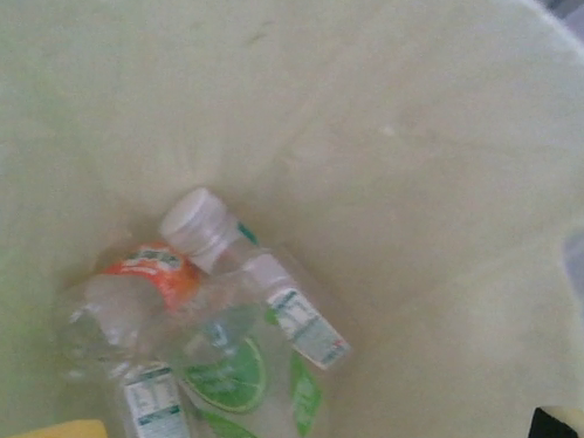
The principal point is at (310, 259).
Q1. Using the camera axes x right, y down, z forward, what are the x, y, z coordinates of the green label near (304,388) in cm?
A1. (-0.3, 7.8, 28.1)

